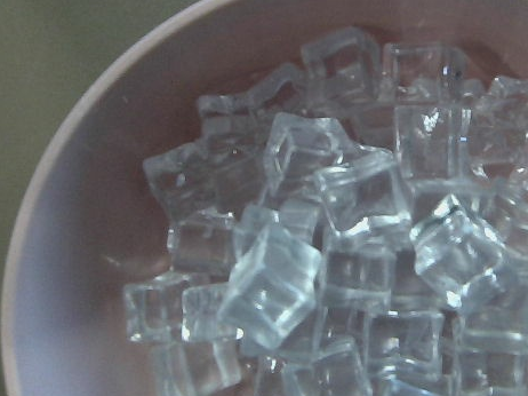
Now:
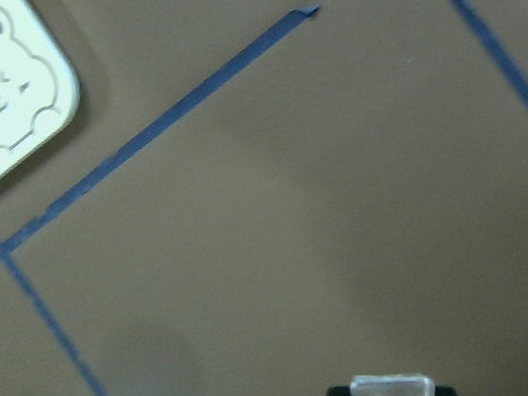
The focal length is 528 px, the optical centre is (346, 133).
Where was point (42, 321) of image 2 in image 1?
out of view
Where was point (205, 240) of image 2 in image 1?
out of view
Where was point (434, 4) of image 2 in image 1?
out of view
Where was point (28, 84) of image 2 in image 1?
out of view
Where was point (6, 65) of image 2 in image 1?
out of view
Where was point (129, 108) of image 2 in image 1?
out of view
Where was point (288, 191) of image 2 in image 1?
out of view
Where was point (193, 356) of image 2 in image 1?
out of view
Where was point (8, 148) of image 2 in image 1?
out of view
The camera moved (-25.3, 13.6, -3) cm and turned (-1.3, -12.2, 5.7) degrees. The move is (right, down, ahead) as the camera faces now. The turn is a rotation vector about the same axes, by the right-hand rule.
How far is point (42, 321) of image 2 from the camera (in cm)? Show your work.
In image 1: out of view, so can't triangulate
Estimated depth ≈ 41.4 cm
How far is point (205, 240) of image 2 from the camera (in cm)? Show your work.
In image 1: out of view, so can't triangulate
Estimated depth ≈ 37.4 cm
